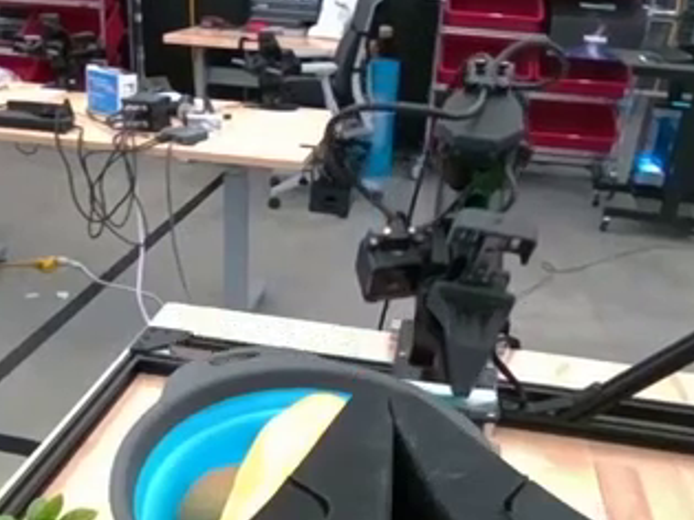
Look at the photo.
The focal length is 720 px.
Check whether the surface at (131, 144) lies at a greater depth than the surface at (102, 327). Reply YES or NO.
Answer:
NO.
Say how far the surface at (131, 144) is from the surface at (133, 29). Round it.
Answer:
3.3 meters.
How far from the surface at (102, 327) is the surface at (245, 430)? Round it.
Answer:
2.4 meters.
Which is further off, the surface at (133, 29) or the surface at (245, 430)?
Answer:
The surface at (133, 29).
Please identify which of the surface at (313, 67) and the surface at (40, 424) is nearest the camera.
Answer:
The surface at (40, 424).
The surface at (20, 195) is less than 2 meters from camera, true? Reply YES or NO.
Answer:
NO.
